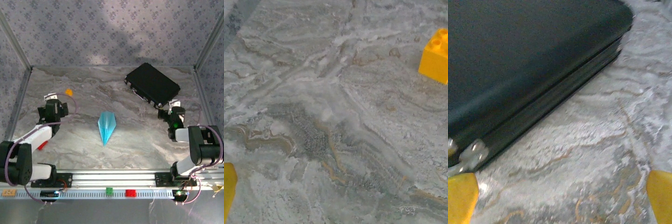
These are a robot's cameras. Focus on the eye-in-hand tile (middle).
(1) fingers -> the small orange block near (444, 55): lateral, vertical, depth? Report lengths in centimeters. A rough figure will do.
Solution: 9 to the right, then 2 up, then 12 forward
